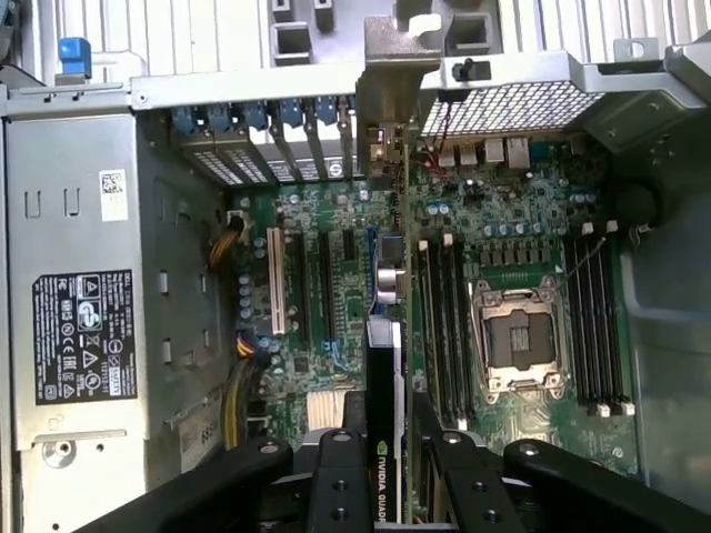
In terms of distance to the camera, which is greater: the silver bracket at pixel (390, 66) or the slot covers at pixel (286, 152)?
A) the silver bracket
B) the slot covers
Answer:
B) the slot covers
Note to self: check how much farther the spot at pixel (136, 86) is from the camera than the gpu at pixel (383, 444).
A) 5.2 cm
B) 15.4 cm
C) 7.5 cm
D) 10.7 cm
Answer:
C) 7.5 cm
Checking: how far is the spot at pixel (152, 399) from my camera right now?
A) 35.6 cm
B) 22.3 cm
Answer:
B) 22.3 cm
